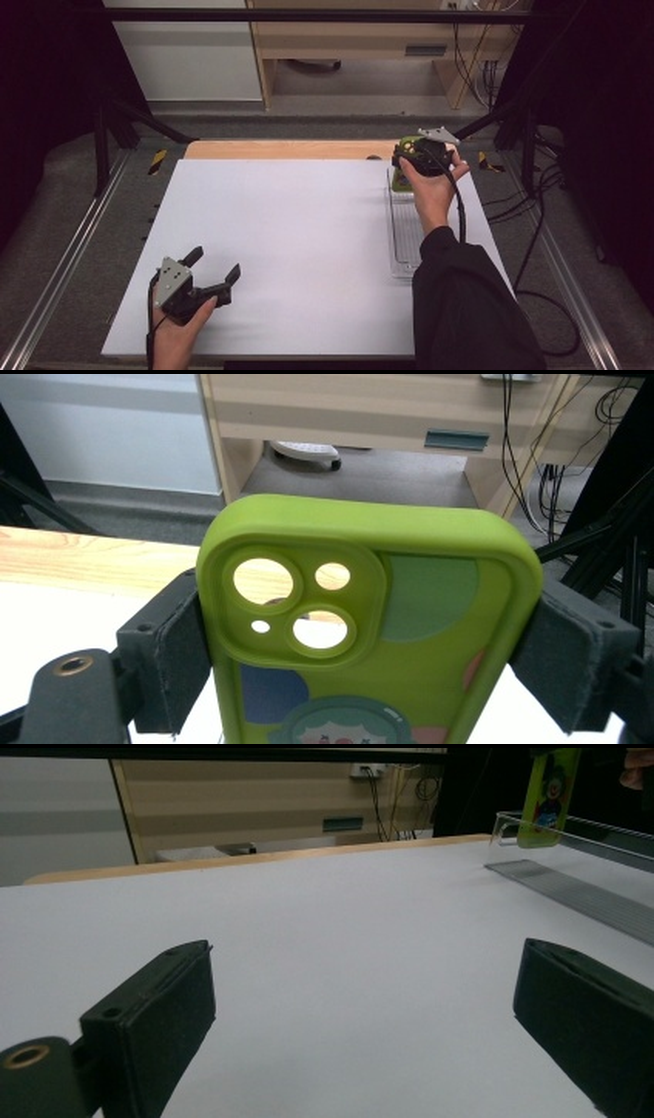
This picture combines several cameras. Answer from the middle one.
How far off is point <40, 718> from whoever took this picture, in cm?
4.8 cm or so.
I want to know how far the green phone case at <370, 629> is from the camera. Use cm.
Estimated at 7.8 cm.
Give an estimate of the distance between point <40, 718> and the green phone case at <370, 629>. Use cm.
Estimated: 6.0 cm.
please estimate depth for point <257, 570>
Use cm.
Point <257, 570> sits about 35.2 cm away.
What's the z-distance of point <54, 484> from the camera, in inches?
Roughly 59.2 in.
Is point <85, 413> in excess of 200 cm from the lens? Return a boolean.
false
